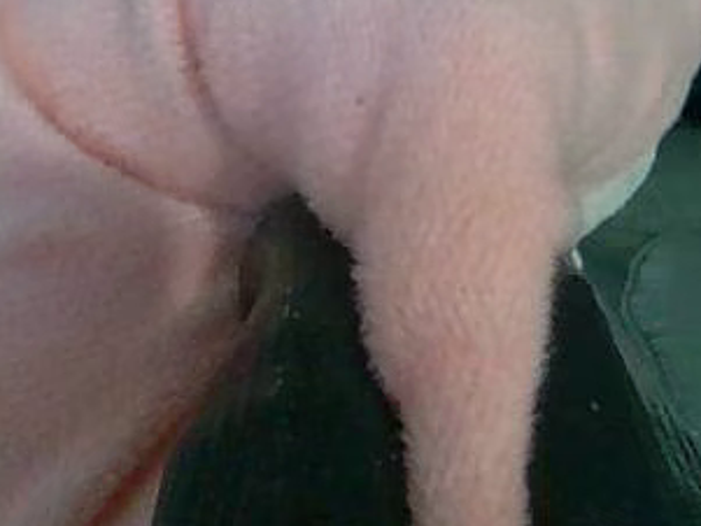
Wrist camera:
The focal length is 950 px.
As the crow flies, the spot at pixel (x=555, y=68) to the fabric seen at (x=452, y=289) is 22 mm.
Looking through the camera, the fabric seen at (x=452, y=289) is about 63 mm away.
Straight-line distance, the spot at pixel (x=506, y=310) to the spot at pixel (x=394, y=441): 11 mm.
